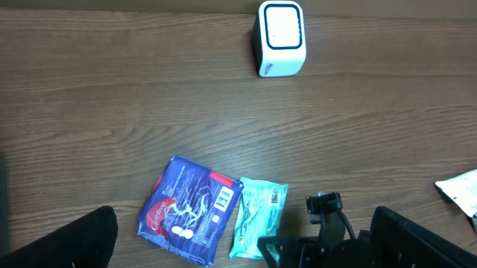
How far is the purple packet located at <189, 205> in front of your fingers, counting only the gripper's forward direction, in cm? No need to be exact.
19 cm
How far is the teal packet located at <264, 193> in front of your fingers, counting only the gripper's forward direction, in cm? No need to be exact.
25 cm
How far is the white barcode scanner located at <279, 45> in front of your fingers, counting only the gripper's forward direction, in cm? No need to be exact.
41 cm
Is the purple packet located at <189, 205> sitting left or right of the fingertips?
left
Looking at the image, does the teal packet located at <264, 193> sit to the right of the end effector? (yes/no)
yes
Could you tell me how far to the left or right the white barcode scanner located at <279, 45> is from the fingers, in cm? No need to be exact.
right by 7 cm
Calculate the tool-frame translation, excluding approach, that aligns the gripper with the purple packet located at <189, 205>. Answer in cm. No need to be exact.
left by 7 cm, down by 17 cm
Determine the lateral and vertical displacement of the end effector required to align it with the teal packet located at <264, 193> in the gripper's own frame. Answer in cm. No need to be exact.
right by 4 cm, down by 19 cm
